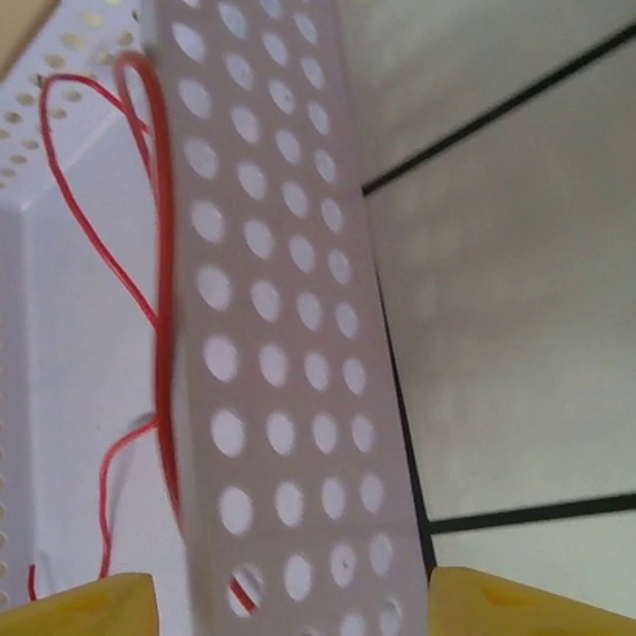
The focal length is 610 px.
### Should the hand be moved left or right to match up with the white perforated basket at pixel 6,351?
left

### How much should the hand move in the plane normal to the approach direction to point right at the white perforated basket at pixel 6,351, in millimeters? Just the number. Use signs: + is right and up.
[-145, -57]

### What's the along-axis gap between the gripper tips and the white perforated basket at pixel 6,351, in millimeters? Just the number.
222

